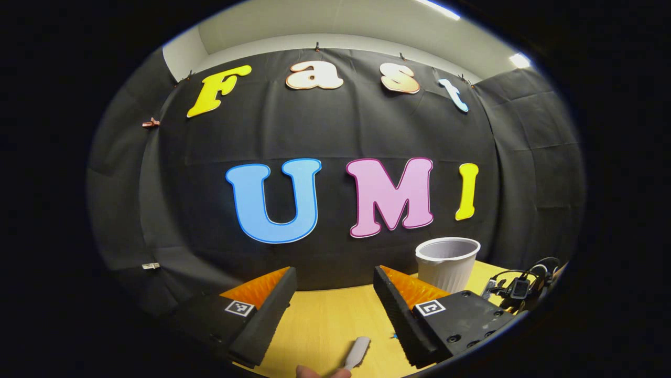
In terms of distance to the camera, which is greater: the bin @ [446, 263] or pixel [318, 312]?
Pixel [318, 312]
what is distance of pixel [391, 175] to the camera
Approx. 56.3 centimeters
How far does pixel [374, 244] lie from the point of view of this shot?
Approx. 58.6 centimeters
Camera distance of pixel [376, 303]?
Approx. 51.5 centimeters
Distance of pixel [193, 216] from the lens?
Approx. 49.3 centimeters
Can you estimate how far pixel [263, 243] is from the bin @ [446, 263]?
Approx. 60.3 centimeters
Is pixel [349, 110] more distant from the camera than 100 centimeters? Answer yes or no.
No
